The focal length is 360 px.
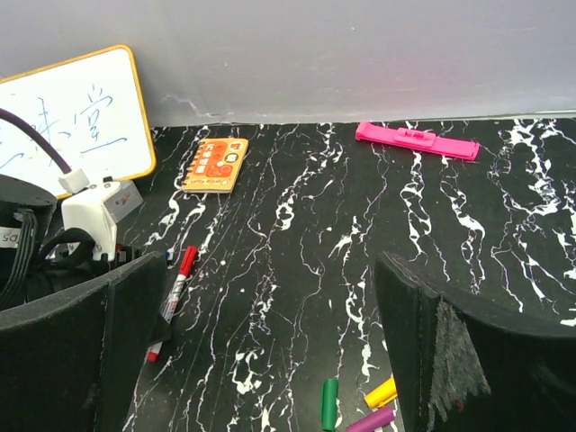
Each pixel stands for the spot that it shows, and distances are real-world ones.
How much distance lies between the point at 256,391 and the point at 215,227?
215 mm

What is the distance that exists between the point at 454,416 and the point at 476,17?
0.463 metres

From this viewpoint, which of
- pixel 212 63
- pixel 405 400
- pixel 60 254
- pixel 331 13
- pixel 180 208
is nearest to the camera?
pixel 405 400

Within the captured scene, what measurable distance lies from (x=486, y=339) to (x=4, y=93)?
0.726m

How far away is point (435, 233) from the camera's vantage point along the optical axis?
39.4cm

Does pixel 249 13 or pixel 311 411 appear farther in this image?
pixel 249 13

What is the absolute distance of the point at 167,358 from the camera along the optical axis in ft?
1.235

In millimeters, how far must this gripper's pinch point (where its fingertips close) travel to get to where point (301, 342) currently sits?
234

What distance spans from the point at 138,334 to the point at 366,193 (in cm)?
37.0

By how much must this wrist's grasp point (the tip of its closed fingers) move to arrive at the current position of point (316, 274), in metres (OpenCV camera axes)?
(0.039, 0.045, 0.248)

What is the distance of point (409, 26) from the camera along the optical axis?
0.430 meters

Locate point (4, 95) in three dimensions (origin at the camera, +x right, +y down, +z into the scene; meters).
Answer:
(-0.452, -0.196, 0.556)

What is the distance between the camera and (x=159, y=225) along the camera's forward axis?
1.622 feet

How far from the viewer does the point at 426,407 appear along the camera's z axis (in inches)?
3.82

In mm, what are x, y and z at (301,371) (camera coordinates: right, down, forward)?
(12, 146, 340)

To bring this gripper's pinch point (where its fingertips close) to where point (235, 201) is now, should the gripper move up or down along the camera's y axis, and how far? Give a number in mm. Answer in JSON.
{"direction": "up", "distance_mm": 42}

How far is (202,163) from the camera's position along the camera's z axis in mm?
534

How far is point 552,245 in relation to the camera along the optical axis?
35.7 centimetres

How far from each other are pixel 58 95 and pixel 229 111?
0.877 ft

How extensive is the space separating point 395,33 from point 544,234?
0.292m

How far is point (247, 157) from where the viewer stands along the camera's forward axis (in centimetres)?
53.7

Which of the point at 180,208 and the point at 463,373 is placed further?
the point at 180,208

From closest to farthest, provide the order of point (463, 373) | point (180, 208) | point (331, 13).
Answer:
point (463, 373)
point (331, 13)
point (180, 208)

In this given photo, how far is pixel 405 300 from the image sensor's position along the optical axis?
0.112 meters

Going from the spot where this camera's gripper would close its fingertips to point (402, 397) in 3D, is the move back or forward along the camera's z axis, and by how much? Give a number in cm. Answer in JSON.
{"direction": "back", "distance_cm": 3.4}

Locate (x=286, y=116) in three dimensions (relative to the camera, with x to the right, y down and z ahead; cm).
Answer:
(-0.3, -16.6, 57.1)

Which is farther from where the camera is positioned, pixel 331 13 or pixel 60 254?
pixel 331 13
